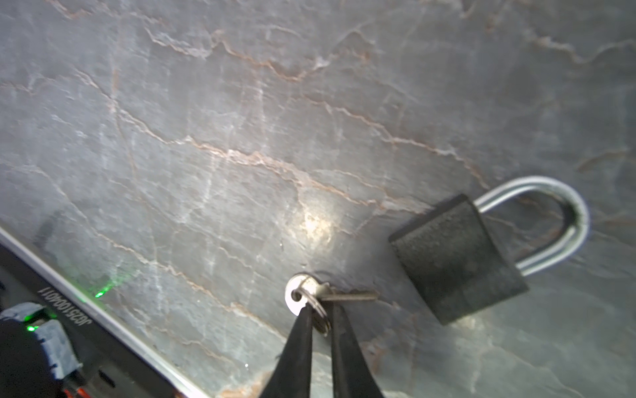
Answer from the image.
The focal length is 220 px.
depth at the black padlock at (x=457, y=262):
6.8 cm
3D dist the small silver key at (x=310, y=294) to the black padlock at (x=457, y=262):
5.9 cm
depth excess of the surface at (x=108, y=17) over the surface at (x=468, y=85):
3.6 cm
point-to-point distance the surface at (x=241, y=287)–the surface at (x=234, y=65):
9.4 cm
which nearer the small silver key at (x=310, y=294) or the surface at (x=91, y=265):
The small silver key at (x=310, y=294)
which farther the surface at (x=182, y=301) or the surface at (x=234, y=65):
The surface at (x=182, y=301)
